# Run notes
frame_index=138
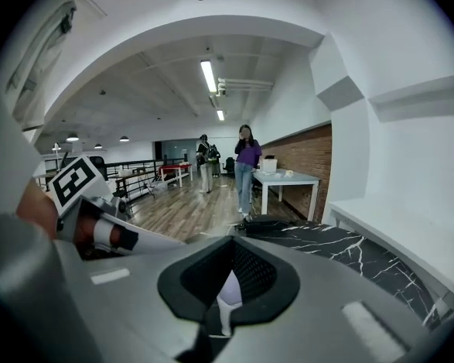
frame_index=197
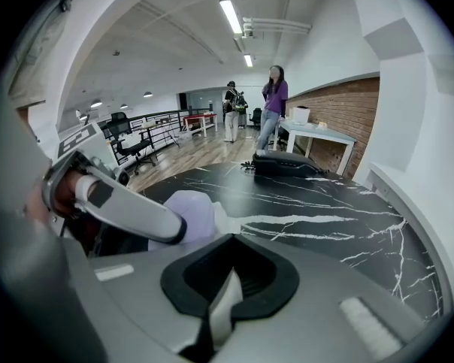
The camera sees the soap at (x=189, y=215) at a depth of 0.09 m.
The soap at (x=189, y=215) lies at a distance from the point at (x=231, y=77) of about 5.74 m.
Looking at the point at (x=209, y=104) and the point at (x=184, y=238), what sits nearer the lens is the point at (x=184, y=238).
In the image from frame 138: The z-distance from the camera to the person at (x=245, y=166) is 1.74 m.
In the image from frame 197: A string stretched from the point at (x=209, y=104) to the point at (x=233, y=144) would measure 3.42 m.
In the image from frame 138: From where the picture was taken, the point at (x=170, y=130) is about 5.06 m away.
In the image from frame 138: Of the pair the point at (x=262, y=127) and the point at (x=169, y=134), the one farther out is the point at (x=169, y=134).
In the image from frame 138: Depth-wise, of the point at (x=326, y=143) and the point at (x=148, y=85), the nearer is the point at (x=326, y=143).
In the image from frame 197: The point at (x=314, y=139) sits 1.60 m from the camera.
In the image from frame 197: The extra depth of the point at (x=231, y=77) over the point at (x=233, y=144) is 1.03 m.
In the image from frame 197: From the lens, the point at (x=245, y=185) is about 0.26 m away.
